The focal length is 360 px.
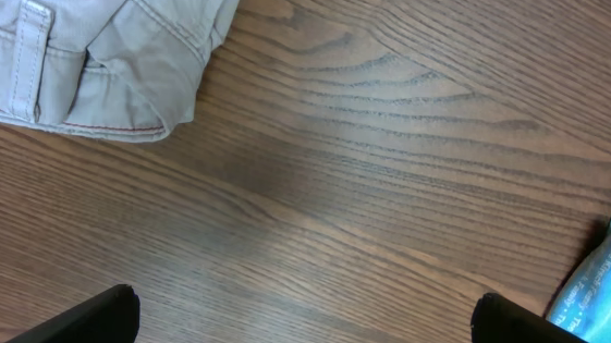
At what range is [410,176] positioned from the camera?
0.820 ft

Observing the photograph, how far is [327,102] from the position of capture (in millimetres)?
236

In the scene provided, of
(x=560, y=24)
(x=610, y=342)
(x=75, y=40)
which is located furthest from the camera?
(x=610, y=342)

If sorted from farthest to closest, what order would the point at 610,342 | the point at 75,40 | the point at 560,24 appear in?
1. the point at 610,342
2. the point at 560,24
3. the point at 75,40

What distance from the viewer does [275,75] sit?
23.0cm

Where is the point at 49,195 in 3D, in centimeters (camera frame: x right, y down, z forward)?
(-17.3, 1.6, 23.8)

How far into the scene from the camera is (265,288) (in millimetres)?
262

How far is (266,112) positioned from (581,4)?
0.718ft

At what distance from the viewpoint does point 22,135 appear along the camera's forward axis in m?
0.229

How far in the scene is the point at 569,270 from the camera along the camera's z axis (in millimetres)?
274

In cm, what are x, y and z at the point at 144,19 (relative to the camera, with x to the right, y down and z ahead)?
(-7.8, -7.4, 17.3)

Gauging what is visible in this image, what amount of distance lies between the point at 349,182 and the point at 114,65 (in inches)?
6.13

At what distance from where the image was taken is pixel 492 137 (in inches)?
9.73

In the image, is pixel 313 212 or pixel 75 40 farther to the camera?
pixel 313 212

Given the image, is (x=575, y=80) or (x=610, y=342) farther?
(x=610, y=342)

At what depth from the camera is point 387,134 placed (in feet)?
0.796

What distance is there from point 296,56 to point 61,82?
0.425 feet

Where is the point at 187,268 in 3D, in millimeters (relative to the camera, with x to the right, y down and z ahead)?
(-85, 70, 255)

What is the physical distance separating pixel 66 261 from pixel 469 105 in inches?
11.91

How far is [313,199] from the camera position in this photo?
0.818ft

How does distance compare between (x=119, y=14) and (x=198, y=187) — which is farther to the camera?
(x=198, y=187)

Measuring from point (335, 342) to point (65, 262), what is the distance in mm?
208

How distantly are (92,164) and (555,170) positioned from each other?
1.070 ft
